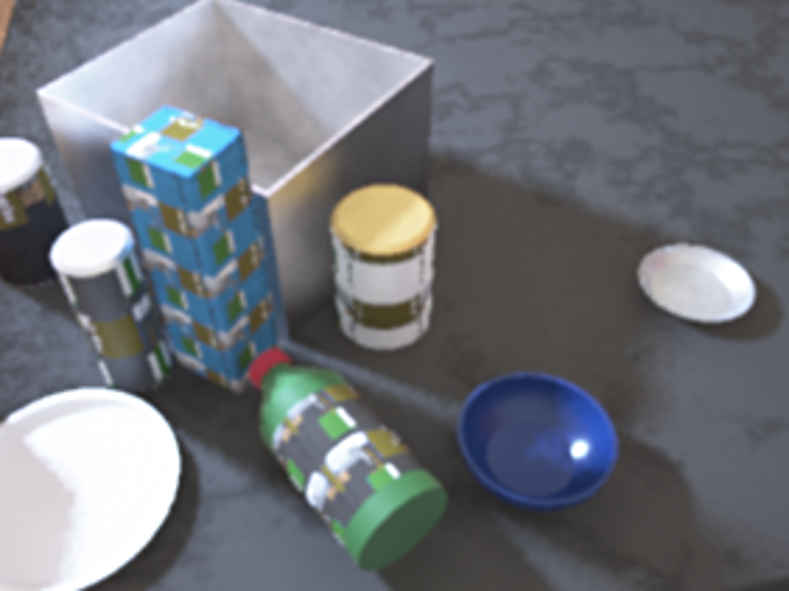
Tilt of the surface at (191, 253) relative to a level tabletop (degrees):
90
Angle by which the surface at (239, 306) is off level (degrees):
90
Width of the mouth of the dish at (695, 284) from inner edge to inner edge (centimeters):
8.3
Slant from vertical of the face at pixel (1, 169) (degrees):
88
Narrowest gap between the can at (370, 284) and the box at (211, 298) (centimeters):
5.3
